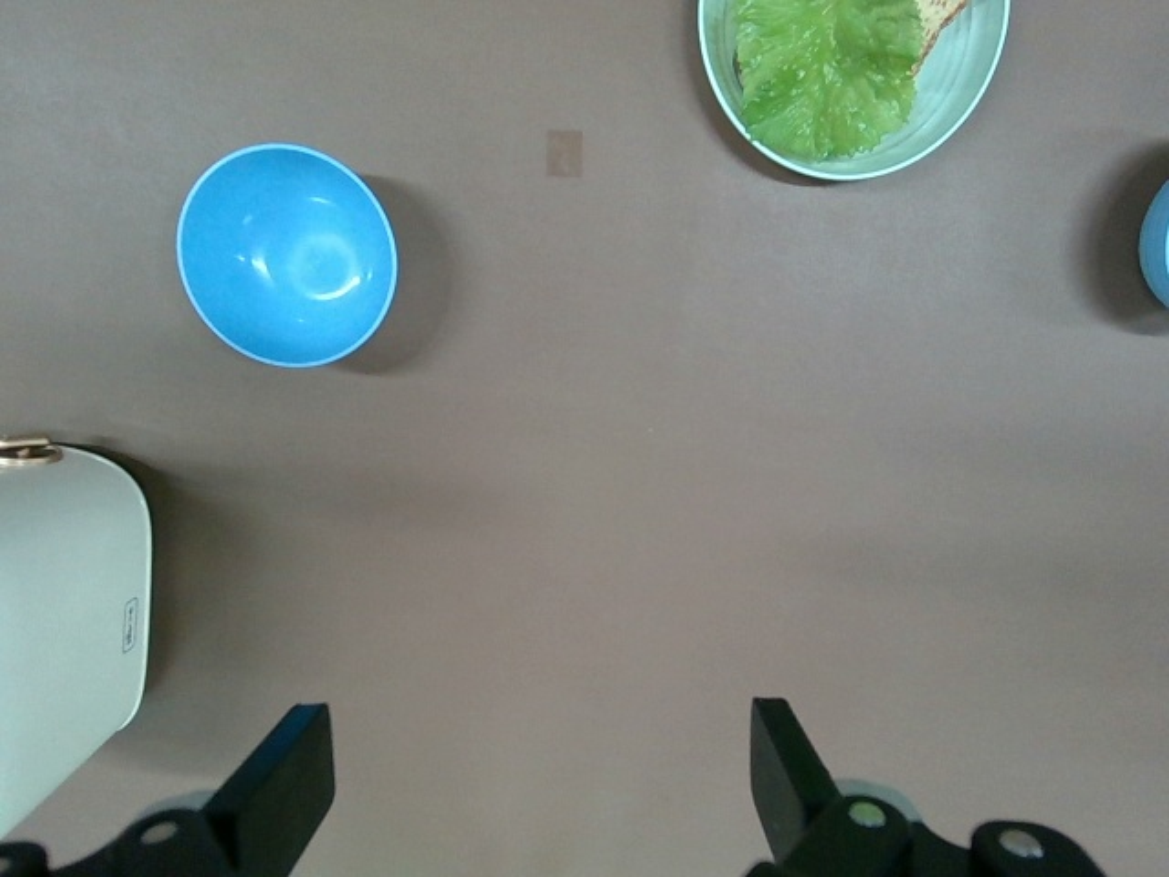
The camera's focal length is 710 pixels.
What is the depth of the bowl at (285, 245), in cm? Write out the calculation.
Actual span ≈ 13.5 cm
Opposite edges: (287, 145), (287, 366)
Apparent span = 366 - 145 = 221 px
Distance = focal length × actual span / apparent span = 710 × 13.5 / 221 = 43.4 cm
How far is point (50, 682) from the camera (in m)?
0.420
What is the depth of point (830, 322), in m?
0.512
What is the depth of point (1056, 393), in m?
0.529
